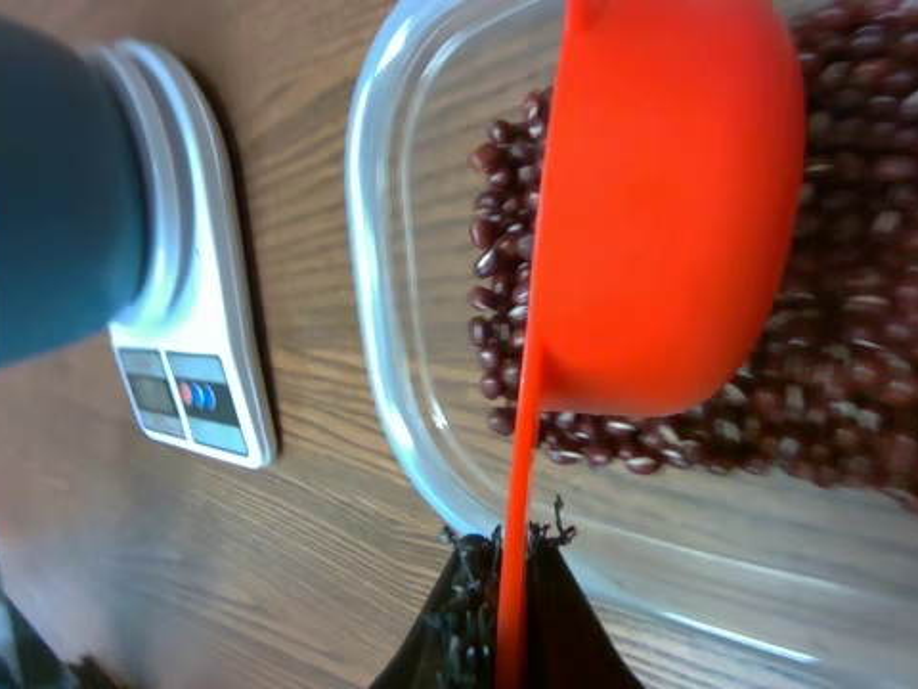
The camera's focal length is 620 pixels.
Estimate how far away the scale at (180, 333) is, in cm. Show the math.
Real size ~ 21.3 cm
Edge pixels: (136, 42), (203, 454)
Apparent size = sqrt((203 - 136)**2 + (454 - 42)**2) = 417 px
Depth = focal length * real size / apparent size = 620 * 21.3 / 417 = 31.7 cm
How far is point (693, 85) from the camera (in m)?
0.09
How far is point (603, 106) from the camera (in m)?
0.09
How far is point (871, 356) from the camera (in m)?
0.12
